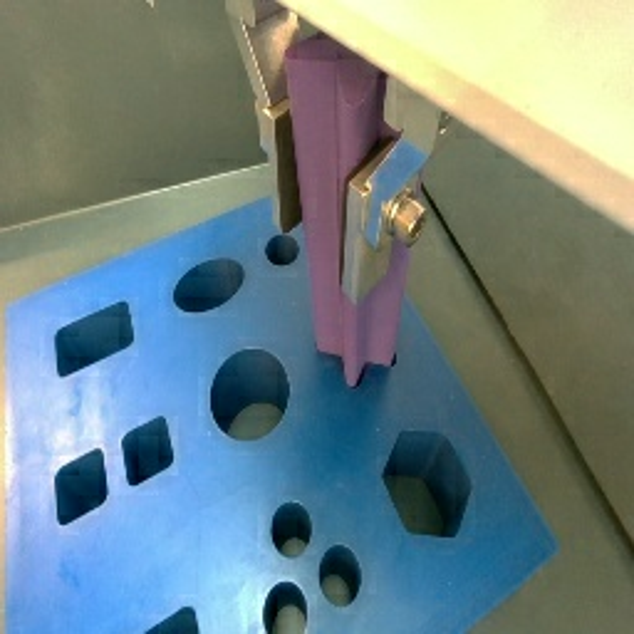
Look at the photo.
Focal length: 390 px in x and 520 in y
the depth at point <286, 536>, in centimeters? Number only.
19.0
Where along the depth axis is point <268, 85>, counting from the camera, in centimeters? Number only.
12.4
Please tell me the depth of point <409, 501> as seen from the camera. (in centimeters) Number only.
22.7
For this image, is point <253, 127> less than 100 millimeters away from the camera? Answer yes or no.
No.
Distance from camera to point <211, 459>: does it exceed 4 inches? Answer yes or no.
Yes.
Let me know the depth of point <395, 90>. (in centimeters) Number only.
9.8
